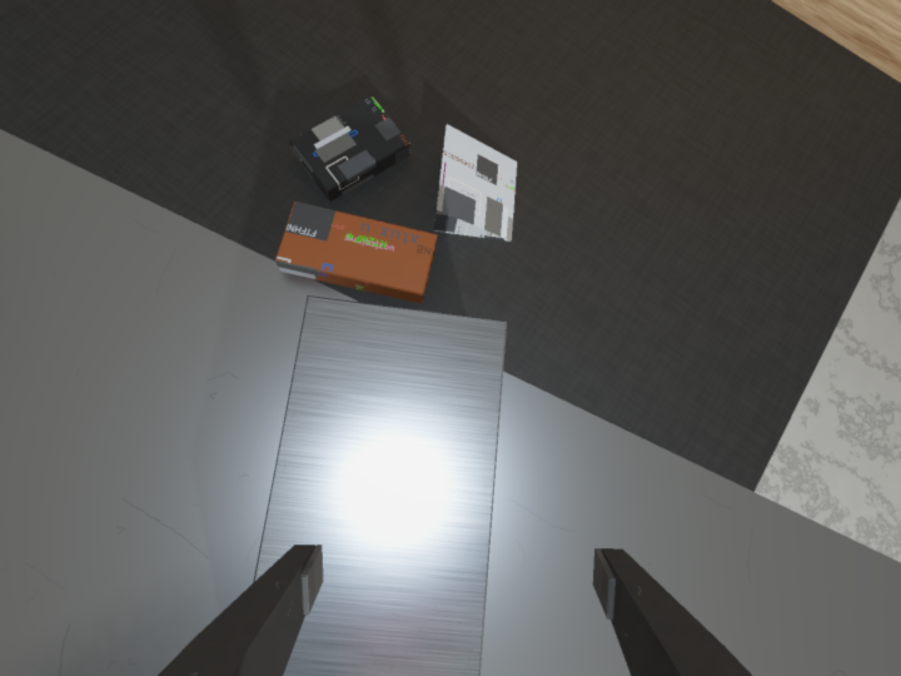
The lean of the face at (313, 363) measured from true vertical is 90°.
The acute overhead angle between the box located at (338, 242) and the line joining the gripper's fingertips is 11°.
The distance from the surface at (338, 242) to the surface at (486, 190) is 10cm.
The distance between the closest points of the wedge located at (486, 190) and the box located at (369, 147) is 2cm.
